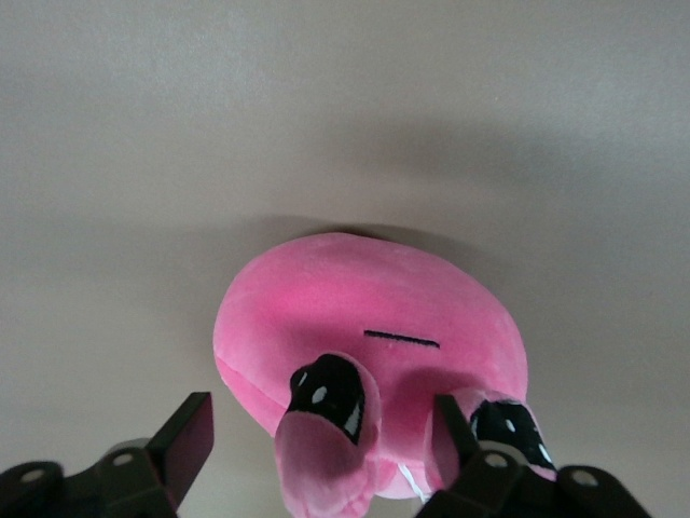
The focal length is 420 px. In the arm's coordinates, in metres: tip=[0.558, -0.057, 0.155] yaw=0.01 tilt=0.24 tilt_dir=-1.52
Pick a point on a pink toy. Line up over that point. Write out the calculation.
Pink toy: at (343, 329)
Where the gripper would land: (322, 421)
Error right in the picture ≈ 0.009 m
Error up in the picture ≈ 0.021 m
Picture right, in the arm's axes = (cos(yaw), sin(yaw)) = (cos(0.01), sin(0.01)) = (1.000, 0.010)
Picture up, in the arm's axes = (-sin(yaw), cos(yaw)) = (-0.010, 1.000)
Move = error right · picture right + error up · picture up = 0.009 · (1.000, 0.010) + 0.021 · (-0.010, 1.000) = (0.009, 0.021) m
New position = tip + move = (0.558, -0.057) + (0.009, 0.021) = (0.567, -0.036) m
Length of the move = √(0.009² + 0.021²) = 0.023 m
Lined up to begin with (within 0.02 m)? 0.023 ≥ 0.02, so no
